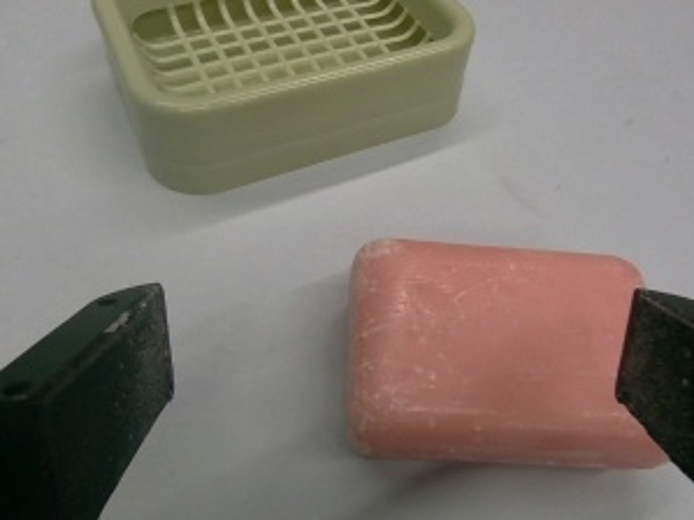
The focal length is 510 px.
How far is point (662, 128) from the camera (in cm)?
20.5
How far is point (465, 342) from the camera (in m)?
0.113
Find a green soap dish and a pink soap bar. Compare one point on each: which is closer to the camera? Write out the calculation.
Green soap dish: at (286, 80), depth ≈ 15.2 cm
Pink soap bar: at (493, 354), depth ≈ 11.3 cm
Comparison: 11.3 < 15.2
Closer: pink soap bar
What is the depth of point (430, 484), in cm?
12.5
